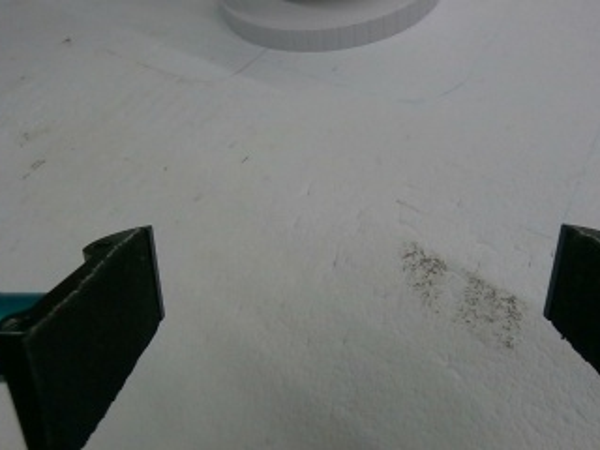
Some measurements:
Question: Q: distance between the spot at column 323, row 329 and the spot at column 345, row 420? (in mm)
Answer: That's roughly 33 millimeters.

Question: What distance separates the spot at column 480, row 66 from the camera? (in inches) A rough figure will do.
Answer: About 9 inches from the camera.

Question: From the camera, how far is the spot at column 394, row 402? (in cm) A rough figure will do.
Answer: About 14 centimeters.

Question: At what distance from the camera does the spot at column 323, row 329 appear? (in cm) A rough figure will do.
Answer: It's roughly 16 centimeters from the lens.

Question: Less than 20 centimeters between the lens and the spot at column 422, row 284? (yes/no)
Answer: yes

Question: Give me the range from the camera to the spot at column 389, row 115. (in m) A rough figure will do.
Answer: 0.22 meters or so.

